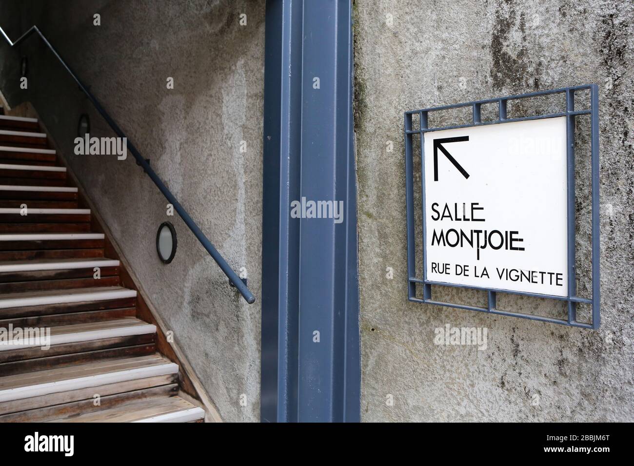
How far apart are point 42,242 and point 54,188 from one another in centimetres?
71

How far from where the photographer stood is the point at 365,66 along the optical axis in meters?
2.17

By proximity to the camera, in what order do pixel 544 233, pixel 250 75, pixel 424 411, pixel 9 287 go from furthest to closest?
pixel 9 287 > pixel 250 75 > pixel 424 411 > pixel 544 233

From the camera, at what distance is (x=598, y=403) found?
1504 millimetres

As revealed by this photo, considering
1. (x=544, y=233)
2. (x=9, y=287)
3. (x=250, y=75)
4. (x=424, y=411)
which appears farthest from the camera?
(x=9, y=287)

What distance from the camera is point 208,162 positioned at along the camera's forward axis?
2.73 metres

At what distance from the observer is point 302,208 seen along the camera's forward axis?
7.25 feet

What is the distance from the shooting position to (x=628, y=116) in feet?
4.70

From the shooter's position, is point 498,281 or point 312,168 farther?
point 312,168

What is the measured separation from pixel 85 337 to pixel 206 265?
0.86m

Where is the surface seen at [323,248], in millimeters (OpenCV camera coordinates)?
(26, 65, 2162)

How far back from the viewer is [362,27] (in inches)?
85.7

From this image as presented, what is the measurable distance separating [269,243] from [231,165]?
20.6 inches

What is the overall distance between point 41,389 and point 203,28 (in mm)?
2004

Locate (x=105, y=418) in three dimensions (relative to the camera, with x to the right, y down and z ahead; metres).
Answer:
(-1.06, 0.93, 2.56)

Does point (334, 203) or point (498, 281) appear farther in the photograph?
point (334, 203)

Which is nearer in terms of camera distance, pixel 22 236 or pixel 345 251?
pixel 345 251

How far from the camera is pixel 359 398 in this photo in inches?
86.9

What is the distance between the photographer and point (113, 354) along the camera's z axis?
303cm

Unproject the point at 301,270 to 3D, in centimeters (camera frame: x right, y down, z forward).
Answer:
(-7, 16, 221)

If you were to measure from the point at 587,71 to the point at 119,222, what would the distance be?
316 centimetres

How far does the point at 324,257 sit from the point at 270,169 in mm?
457

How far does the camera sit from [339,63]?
2.18m
